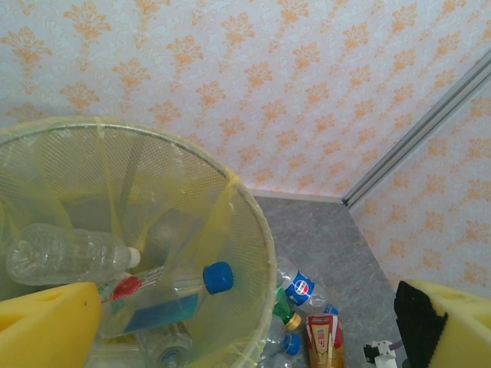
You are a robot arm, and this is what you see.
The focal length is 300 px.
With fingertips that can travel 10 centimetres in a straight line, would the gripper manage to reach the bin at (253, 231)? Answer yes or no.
No
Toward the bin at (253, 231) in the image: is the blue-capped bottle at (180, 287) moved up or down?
Up
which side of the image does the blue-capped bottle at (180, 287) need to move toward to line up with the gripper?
Right
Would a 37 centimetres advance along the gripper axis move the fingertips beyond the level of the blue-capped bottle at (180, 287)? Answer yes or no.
Yes
